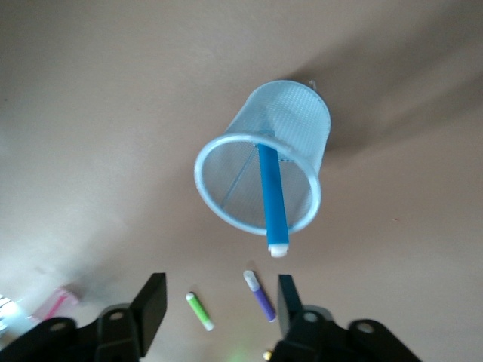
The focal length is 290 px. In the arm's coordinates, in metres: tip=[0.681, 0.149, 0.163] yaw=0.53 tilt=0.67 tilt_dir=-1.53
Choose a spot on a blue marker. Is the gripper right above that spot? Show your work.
Blue marker: pixel (272, 199)
Where the gripper would land: (262, 200)
Offset right in the image ≈ 0.008 m
Offset up in the image ≈ 0.004 m
Image right, in the arm's axes = (cos(yaw), sin(yaw)) = (cos(0.53), sin(0.53)) = (0.863, 0.506)
Image up, in the arm's axes = (-sin(yaw), cos(yaw)) = (-0.506, 0.863)
Move = offset right × image right + offset up × image up = 0.008 × (0.863, 0.506) + 0.004 × (-0.506, 0.863) = (0.005, 0.008) m
New position = tip + move = (0.681, 0.149) + (0.005, 0.008) = (0.686, 0.157) m
Distance to move = √(0.005² + 0.008²) = 0.009 m
Lined up (within 0.02 m)? 0.009 < 0.02, so yes
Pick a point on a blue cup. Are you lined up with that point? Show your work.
Blue cup: pixel (227, 162)
Where the gripper would land: (262, 200)
Offset right in the image ≈ -0.038 m
Offset up in the image ≈ 0.007 m
Image right, in the arm's axes = (cos(yaw), sin(yaw)) = (cos(0.53), sin(0.53)) = (0.863, 0.506)
Image up, in the arm's axes = (-sin(yaw), cos(yaw)) = (-0.506, 0.863)
Move = offset right × image right + offset up × image up = -0.038 × (0.863, 0.506) + 0.007 × (-0.506, 0.863) = (-0.036, -0.013) m
New position = tip + move = (0.681, 0.149) + (-0.036, -0.013) = (0.645, 0.136) m
Distance to move = √((-0.036)² + (-0.013)²) = 0.038 m
Lined up (within 0.02 m)? 0.038 ≥ 0.02, so no
